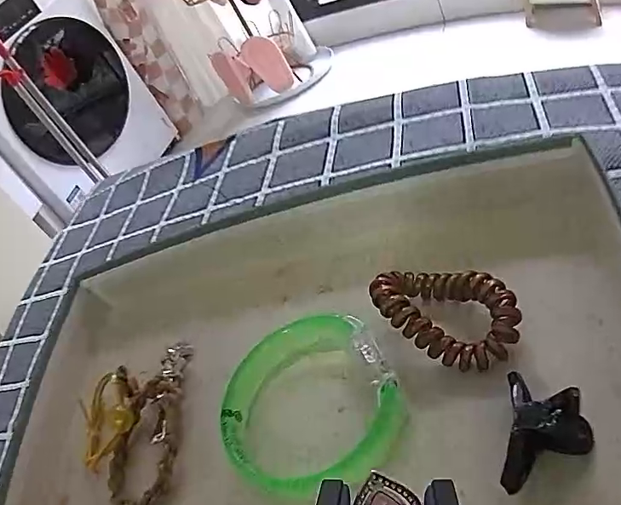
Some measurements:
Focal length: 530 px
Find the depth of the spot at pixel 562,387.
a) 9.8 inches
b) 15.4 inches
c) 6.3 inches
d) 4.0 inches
c)
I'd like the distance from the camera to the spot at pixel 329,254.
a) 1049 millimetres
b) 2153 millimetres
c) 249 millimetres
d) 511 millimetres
c)
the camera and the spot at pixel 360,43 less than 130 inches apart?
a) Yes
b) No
a)
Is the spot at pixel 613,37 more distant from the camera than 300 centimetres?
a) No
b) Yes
a)
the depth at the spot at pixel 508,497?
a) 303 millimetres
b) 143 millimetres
b)
